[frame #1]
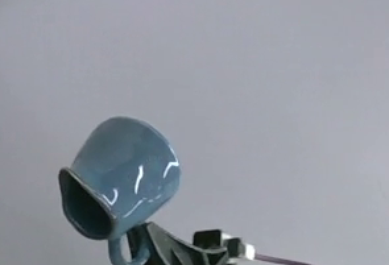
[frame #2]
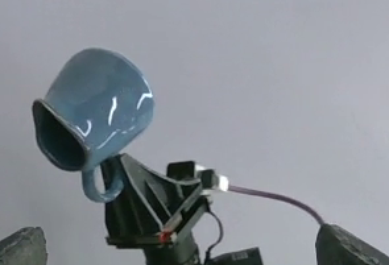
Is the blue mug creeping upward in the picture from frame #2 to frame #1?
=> no
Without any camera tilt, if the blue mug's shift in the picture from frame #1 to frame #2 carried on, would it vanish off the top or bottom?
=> top
